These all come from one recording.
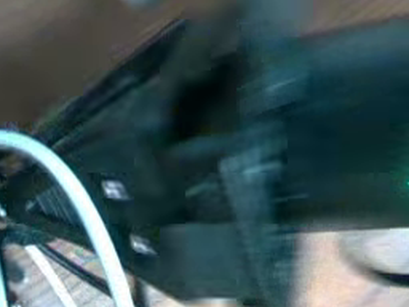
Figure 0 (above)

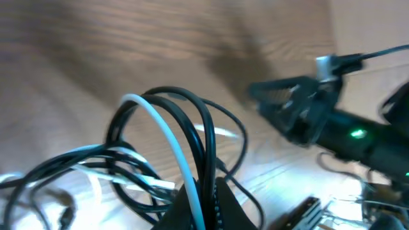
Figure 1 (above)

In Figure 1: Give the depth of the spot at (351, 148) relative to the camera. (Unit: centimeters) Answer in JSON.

{"value_cm": 23.7}

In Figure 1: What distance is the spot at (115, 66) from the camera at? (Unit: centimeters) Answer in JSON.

{"value_cm": 27.8}

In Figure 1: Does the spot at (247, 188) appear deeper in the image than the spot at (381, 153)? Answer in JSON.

{"value": true}

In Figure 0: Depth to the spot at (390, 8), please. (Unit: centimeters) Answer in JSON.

{"value_cm": 35.5}

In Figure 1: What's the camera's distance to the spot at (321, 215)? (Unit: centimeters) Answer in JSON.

{"value_cm": 56.8}

